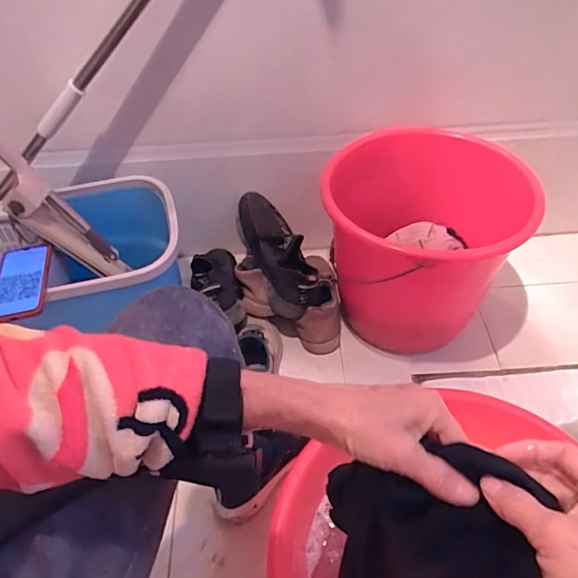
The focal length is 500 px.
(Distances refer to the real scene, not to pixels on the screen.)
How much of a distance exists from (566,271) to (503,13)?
0.56m

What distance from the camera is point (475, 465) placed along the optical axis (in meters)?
0.32

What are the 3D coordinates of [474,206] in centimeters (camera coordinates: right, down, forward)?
(40.8, -18.0, 110.4)

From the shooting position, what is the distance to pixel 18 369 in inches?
11.36

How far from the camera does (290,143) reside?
40.55 inches

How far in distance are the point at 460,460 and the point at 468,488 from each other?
0.02 meters

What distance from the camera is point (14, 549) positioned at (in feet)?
1.16

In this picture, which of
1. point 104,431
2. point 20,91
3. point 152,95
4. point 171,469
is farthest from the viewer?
point 20,91

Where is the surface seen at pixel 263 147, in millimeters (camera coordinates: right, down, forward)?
(-52, -289, 1032)

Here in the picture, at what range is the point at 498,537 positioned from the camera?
1.081ft

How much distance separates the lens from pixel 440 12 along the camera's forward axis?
0.86 m

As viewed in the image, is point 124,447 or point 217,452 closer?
point 124,447

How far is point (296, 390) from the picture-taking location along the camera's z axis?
12.81 inches

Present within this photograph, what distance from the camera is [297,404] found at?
322 millimetres

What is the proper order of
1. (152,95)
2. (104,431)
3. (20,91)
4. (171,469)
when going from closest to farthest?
(104,431)
(171,469)
(152,95)
(20,91)

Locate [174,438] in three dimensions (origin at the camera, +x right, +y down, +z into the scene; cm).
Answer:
(-7.4, 9.6, 31.6)

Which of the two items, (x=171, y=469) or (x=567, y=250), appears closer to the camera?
(x=171, y=469)

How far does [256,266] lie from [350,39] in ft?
1.48

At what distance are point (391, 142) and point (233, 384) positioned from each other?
30.55 inches

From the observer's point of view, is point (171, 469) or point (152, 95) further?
point (152, 95)

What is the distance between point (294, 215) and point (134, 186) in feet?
1.18

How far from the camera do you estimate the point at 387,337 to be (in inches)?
38.18

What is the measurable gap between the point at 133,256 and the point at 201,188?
0.682 ft
